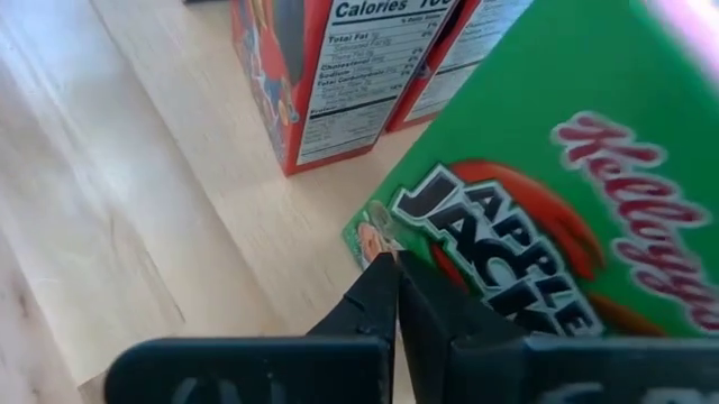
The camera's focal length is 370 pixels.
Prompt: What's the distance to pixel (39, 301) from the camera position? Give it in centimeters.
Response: about 15.0 centimeters

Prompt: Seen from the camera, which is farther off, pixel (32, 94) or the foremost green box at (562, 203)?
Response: pixel (32, 94)

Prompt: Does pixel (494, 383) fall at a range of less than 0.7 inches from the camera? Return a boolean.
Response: false

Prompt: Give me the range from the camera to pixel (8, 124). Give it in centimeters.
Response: about 17.2 centimeters

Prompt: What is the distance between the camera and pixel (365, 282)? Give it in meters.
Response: about 0.081 meters

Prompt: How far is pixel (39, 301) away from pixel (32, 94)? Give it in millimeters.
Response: about 104 millimeters

